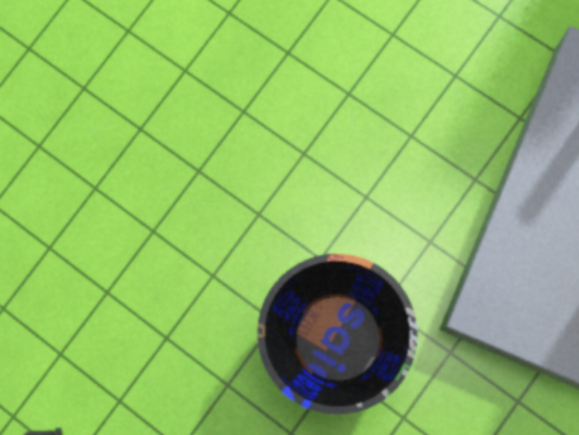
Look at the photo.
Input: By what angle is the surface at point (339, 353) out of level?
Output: 0 deg.
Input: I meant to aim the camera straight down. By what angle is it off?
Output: 11 deg.
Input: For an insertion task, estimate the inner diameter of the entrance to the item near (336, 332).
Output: 4.4cm.
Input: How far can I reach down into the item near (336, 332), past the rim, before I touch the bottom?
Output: 4.8cm.
